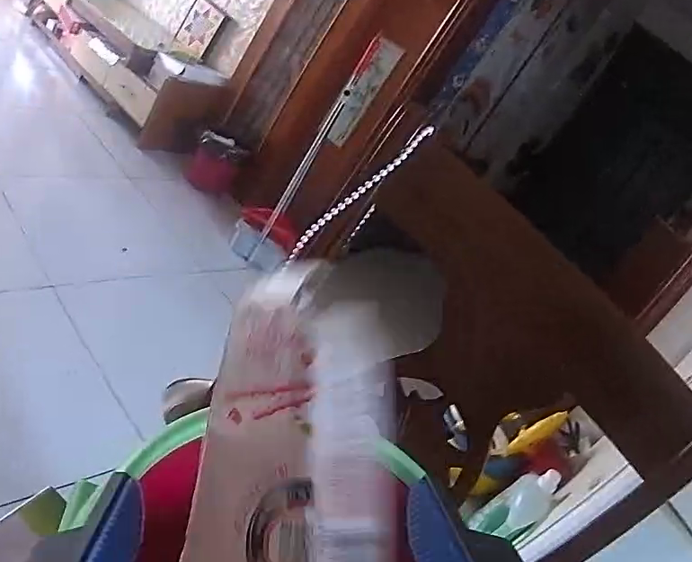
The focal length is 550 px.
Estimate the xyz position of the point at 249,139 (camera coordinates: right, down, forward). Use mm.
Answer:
(-417, -638, 2406)

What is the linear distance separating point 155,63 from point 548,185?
8.244ft

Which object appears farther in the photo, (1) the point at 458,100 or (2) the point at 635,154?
(2) the point at 635,154

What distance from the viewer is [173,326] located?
1.536 m

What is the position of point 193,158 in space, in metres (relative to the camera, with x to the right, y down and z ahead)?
(-0.700, -0.587, 2.501)

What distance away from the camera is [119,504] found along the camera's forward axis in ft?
0.314

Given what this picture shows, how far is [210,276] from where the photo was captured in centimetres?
184.5

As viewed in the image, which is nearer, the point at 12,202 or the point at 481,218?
the point at 481,218

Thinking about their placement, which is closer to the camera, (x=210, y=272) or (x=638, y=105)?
(x=210, y=272)

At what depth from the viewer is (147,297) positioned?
157.5 centimetres

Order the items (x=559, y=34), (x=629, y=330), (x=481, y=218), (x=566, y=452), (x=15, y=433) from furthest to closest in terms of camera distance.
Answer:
(x=559, y=34) > (x=566, y=452) > (x=15, y=433) > (x=481, y=218) > (x=629, y=330)

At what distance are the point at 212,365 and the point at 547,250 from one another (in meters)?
1.224

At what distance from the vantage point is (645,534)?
106.8cm

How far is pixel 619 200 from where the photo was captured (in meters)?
3.242

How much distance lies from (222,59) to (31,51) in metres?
1.197

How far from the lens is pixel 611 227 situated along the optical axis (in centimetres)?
327.7

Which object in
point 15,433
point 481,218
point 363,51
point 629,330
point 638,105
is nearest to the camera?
point 629,330

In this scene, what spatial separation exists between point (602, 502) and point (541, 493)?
0.912 ft

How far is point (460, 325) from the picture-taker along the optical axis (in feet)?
1.545

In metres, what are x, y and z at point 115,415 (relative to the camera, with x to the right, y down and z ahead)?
(-0.530, 0.306, 1.175)

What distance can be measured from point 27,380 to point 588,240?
3.266 metres

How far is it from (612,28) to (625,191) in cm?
103.0

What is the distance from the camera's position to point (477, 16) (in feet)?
6.235
